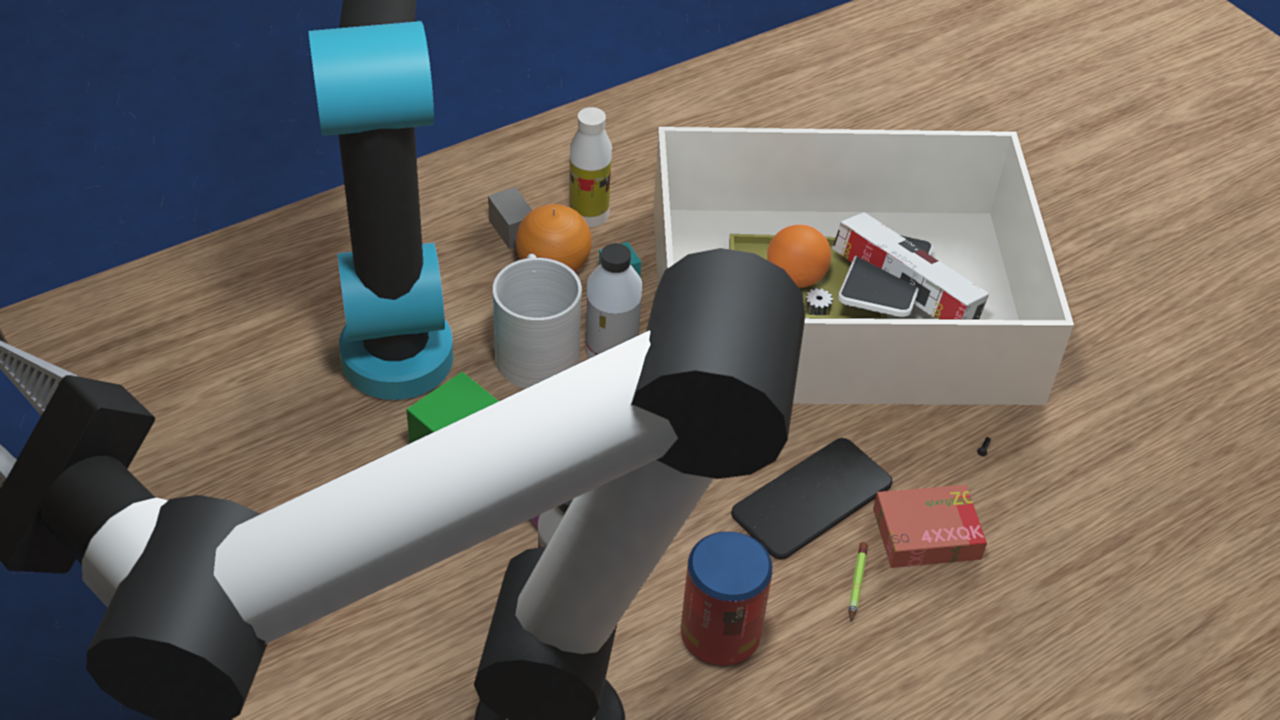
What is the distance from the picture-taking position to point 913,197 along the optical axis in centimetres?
185.9

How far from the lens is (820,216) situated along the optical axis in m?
1.865

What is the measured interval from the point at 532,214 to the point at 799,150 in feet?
1.017

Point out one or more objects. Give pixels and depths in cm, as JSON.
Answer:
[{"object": "box", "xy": [912, 268], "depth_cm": 172.3}, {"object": "bottle", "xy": [612, 301], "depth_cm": 162.0}]

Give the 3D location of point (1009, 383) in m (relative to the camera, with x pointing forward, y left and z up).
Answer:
(1.658, -0.380, -0.024)

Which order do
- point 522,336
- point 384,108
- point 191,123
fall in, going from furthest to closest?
point 191,123, point 522,336, point 384,108

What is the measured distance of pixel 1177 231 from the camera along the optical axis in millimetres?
1880

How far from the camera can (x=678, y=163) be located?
1810 mm

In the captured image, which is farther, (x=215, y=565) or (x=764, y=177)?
(x=764, y=177)

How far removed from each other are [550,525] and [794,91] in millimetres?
836

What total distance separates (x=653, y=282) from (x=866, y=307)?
9.53 inches

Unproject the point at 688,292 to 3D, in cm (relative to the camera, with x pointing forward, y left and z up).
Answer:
(99.5, -3.0, 4.2)

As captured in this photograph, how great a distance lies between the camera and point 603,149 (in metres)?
1.768

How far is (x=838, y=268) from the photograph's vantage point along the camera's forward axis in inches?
70.98

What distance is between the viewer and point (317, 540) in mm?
974

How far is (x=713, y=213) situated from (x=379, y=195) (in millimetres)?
516

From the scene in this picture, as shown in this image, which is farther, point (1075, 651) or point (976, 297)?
point (976, 297)

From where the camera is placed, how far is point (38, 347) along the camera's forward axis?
5.501 ft
